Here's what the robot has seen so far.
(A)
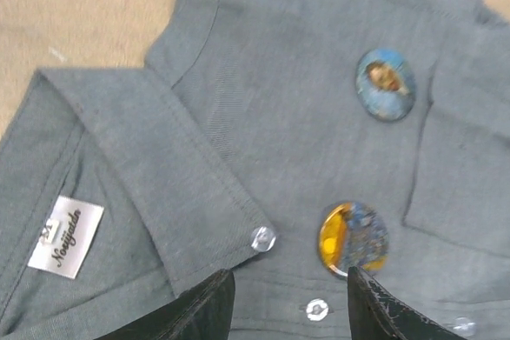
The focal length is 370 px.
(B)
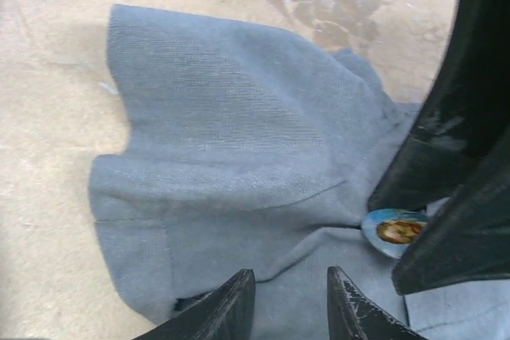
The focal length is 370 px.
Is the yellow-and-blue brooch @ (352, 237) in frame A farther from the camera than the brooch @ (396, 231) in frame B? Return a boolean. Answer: true
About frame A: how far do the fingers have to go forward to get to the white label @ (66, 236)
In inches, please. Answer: 0.8
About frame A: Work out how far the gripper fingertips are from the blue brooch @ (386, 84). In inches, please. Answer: 5.7
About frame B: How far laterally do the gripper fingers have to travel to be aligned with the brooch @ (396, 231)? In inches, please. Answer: right 1.8
